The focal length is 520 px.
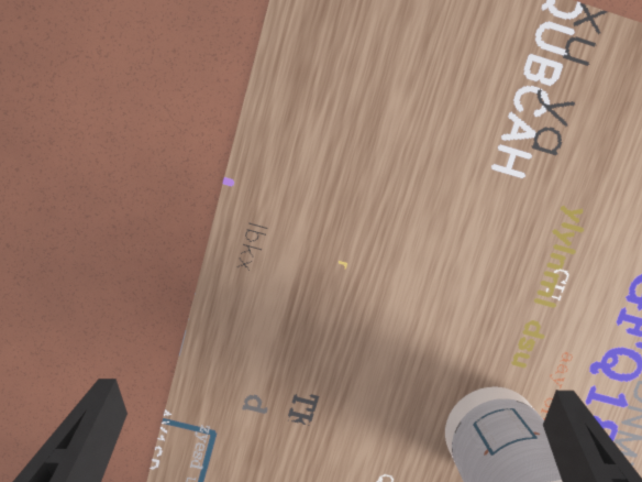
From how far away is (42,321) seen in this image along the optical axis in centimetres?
30.0

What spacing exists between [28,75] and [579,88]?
0.980ft

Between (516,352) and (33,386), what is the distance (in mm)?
286

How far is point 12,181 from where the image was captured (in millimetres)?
285

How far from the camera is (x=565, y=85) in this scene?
0.927 ft

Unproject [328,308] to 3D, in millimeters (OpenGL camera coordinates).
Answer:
(4, -39, -302)

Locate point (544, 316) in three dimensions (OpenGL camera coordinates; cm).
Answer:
(13.3, -4.5, -30.6)

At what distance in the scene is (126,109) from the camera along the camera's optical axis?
28.0 centimetres

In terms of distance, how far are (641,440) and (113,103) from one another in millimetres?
372

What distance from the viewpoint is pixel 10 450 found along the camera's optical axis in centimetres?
31.3

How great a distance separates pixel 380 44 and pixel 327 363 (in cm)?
18.3

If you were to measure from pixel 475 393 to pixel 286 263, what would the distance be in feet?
0.45

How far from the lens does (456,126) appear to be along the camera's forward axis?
0.28 meters

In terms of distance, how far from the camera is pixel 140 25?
0.893 ft

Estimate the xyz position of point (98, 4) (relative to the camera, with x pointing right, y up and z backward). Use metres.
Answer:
(-0.116, 0.123, -0.270)

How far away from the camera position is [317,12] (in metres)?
0.27

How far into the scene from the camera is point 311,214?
29.2 cm

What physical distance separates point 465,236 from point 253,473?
193 mm

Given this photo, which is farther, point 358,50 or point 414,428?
point 414,428
